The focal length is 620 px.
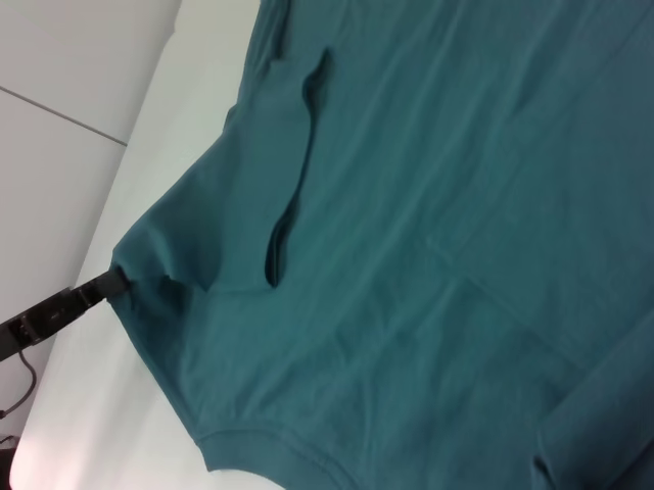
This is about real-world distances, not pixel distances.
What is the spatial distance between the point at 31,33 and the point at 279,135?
1.591ft

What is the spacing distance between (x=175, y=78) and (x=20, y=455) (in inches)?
18.87

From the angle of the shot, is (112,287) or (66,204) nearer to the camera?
(112,287)

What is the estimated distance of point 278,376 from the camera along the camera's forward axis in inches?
14.18

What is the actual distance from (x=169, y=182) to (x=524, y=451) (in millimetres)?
500

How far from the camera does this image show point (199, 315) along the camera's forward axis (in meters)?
0.468

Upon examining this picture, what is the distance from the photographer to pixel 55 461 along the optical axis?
621 millimetres

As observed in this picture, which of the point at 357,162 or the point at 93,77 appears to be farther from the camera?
the point at 93,77

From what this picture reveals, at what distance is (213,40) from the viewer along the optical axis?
679 millimetres

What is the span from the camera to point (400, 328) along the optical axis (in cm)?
29.1

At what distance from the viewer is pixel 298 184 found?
413 millimetres

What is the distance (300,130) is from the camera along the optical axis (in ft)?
1.410

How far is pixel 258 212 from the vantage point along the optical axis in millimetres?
438

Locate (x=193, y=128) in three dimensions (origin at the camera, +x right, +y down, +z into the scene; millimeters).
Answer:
(-142, -123, 636)

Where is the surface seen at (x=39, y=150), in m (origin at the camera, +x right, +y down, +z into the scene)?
(-0.365, -0.121, 0.778)

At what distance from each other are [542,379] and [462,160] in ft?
0.376

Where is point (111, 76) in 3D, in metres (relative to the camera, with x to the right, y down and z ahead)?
(-0.291, -0.226, 0.822)

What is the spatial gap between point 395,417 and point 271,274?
15.7 cm

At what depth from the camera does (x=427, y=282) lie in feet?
0.942

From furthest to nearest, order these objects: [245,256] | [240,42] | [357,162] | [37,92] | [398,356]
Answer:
[37,92], [240,42], [245,256], [357,162], [398,356]

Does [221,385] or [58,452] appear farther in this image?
[58,452]

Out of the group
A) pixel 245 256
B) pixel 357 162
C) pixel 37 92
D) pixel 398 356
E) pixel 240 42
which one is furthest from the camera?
pixel 37 92

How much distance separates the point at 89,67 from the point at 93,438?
481 mm
